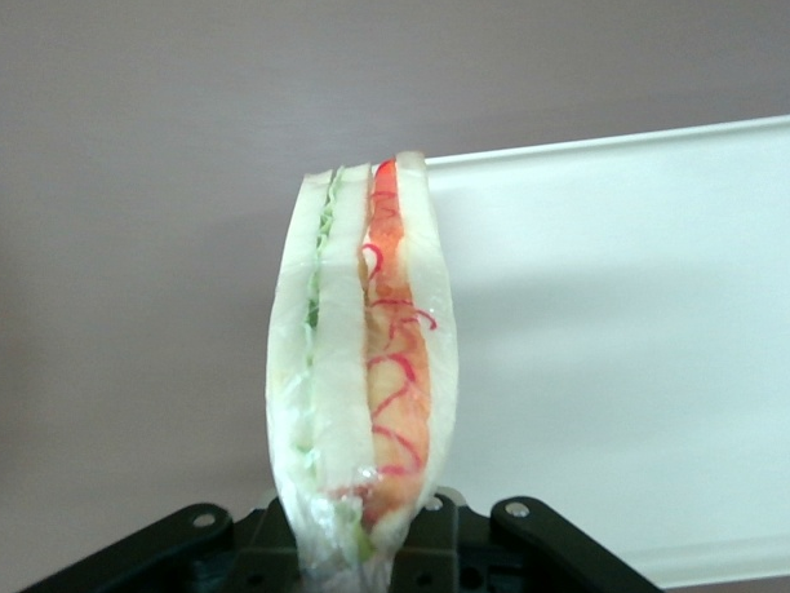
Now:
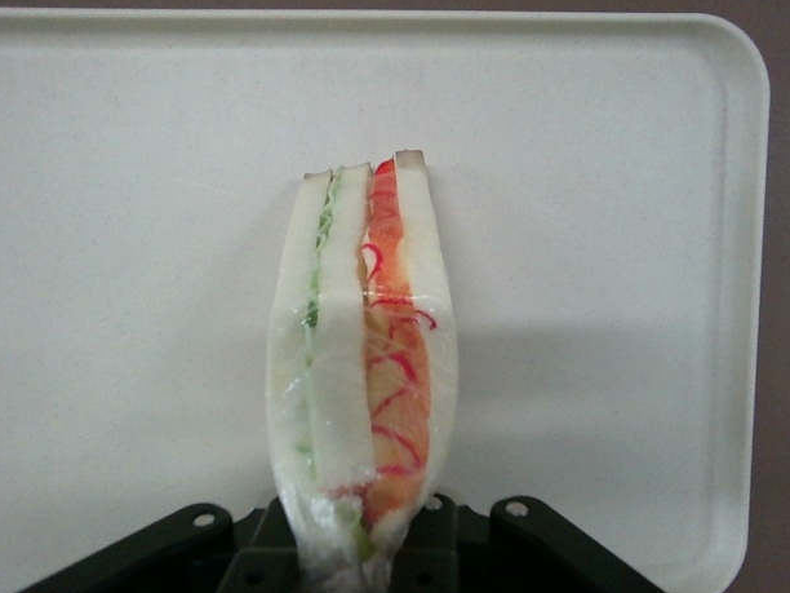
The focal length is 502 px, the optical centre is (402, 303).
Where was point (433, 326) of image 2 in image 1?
moved
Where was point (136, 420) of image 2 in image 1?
[537, 432]
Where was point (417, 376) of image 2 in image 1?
moved
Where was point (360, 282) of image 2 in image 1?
moved
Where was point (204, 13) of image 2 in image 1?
[597, 136]
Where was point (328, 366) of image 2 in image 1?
moved
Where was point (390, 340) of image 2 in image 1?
moved
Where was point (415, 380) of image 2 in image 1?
moved
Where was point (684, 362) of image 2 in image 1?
out of view
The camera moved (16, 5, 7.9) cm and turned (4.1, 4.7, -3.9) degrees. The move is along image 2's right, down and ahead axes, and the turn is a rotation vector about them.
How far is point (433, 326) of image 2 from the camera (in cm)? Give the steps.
Same point in image 1: it moved, so can't triangulate
Depth by eye ≈ 13.0 cm
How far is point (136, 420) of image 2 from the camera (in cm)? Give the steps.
Same point in image 1: (537, 432)
Lens distortion: small
Without the rotation = (537, 432) rotated by (-4.1, -4.7, 3.9) degrees = (486, 476)
Shift in x = 486 − 136 = 350 px
Pixels from centre = 486 − 402 = 84 px
Depth = (focal length × move right − pixels from centre × move ahead) ÷ shift = (502 × 16 − 84 × 7.9) ÷ 350 = (8032 − 663.6) ÷ 350 = 7368.4 ÷ 350 = 21.1 cm
